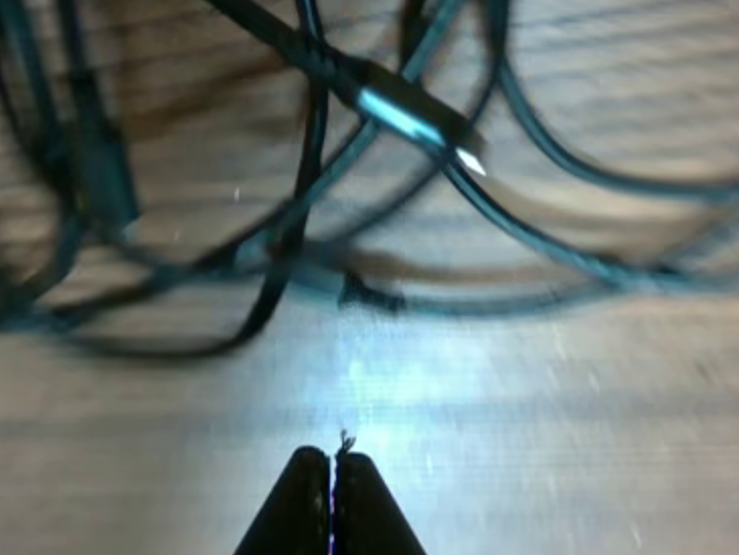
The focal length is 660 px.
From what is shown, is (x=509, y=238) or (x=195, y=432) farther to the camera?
(x=195, y=432)

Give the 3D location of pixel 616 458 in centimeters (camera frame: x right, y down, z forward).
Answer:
(7.8, 5.7, 21.3)

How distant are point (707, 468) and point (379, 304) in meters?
0.122

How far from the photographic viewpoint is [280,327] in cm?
18.5

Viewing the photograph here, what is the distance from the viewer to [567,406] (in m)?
0.202

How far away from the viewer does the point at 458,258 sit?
0.583 ft

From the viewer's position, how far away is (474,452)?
0.209 metres

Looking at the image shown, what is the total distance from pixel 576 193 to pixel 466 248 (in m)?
0.031

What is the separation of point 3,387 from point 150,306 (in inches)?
2.18

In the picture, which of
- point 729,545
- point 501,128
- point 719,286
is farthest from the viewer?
point 729,545

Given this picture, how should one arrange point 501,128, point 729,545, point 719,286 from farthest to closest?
point 729,545 > point 719,286 > point 501,128

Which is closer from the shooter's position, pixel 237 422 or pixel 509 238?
pixel 509 238

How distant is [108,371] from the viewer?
0.191 metres

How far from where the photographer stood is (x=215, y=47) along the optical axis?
0.150 m

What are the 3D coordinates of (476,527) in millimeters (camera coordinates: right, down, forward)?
(36, 83, 225)

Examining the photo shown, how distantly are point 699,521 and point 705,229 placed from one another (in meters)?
0.109

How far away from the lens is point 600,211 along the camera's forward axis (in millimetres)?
173

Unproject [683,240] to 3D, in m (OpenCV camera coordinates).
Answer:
(0.083, -0.010, 0.177)

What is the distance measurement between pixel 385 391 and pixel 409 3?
0.356 feet

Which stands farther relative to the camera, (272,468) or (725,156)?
(272,468)

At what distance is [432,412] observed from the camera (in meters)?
0.201

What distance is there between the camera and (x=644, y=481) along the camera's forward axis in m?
0.217

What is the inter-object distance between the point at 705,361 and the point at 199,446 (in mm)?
154
